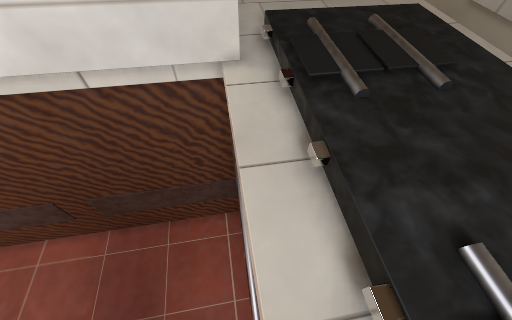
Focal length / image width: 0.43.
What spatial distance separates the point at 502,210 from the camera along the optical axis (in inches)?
10.21

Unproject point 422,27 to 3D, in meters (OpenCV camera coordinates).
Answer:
(0.382, -0.304, 0.531)

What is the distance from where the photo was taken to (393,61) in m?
0.424

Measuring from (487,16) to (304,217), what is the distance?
36.16 inches

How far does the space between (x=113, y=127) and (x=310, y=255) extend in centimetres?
65.9

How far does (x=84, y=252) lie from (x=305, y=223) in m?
1.289

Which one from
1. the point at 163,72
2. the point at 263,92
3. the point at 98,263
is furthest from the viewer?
the point at 98,263

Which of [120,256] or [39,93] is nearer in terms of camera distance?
[39,93]

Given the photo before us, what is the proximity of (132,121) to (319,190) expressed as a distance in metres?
0.585

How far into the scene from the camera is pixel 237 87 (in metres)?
0.454

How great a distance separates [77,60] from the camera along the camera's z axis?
17.85 inches

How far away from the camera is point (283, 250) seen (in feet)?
0.889

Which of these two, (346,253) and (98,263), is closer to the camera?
(346,253)

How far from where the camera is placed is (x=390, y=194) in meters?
0.268

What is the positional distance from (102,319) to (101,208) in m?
0.464

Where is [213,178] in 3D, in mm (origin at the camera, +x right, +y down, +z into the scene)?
(-179, 78, 977)

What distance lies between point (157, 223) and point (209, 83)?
2.988 ft

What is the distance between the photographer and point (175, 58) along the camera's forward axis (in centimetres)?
48.3

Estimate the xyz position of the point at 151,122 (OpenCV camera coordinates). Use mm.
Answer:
(-308, -111, 683)

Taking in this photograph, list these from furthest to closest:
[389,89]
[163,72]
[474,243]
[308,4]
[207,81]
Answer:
1. [308,4]
2. [207,81]
3. [163,72]
4. [389,89]
5. [474,243]

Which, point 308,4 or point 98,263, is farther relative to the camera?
point 98,263

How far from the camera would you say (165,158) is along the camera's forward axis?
2.696 ft

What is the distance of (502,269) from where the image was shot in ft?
0.728
